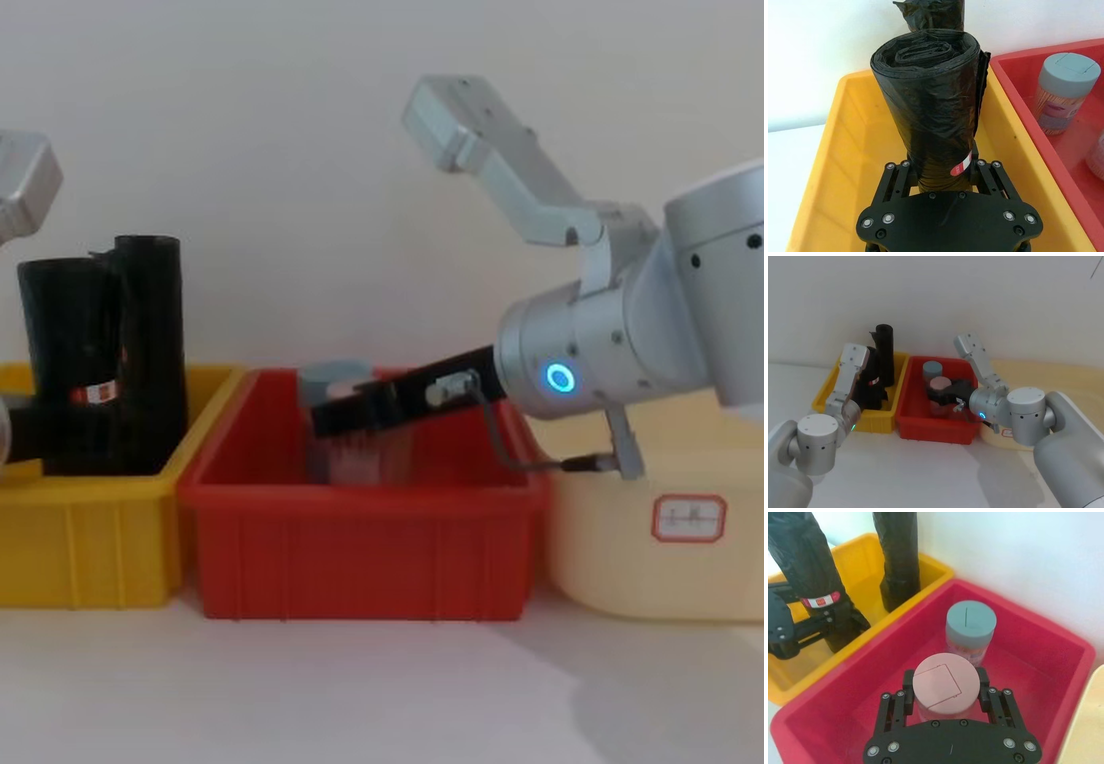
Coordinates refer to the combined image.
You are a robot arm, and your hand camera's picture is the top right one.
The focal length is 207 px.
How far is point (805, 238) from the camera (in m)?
0.13
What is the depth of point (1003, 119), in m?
0.20
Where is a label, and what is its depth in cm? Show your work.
Position in the image: (962, 166)
Endpoints: (952, 175), (971, 157)
Apparent span = √((971 - 952)² + (175 - 157)²) = 26 px
Physical span ≈ 1.8 cm
Distance from the camera = focal length · physical span / apparent span = 207 · 1.8 / 26 = 14.3 cm
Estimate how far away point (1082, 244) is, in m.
0.11
